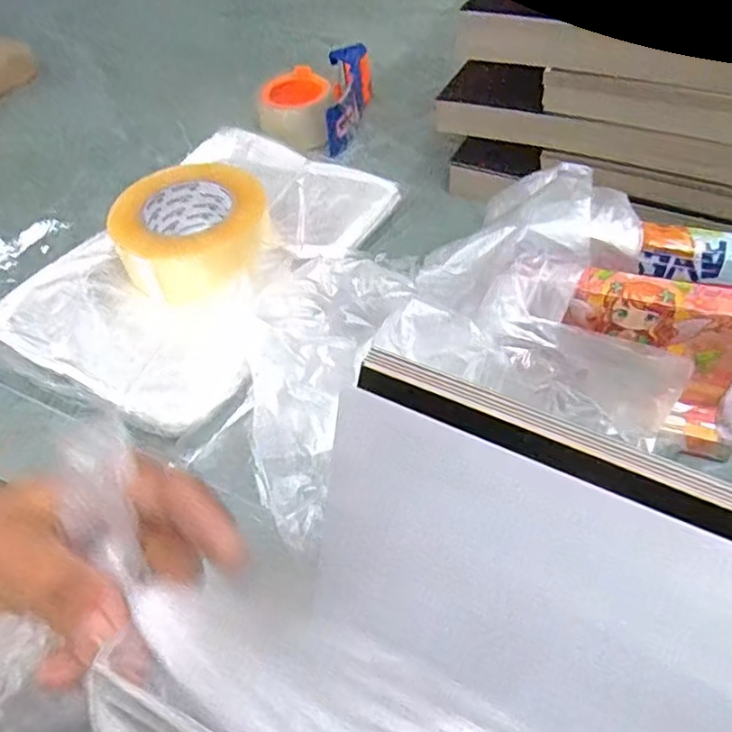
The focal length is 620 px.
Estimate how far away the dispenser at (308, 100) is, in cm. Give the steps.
Edges: (258, 97), (371, 97)
True size ≈ 13.3 cm
Size in pixels = 371 − 258 = 113 px
Distance from the camera = focal length × true size ÷ size in pixels = 620 × 13.3 ÷ 113 = 73.0 cm
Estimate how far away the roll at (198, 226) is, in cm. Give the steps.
Edges: (106, 230), (269, 230)
True size ≈ 14.1 cm
Size in pixels = 269 − 106 = 163 px
Distance from the camera = focal length × true size ÷ size in pixels = 620 × 14.1 ÷ 163 = 53.6 cm
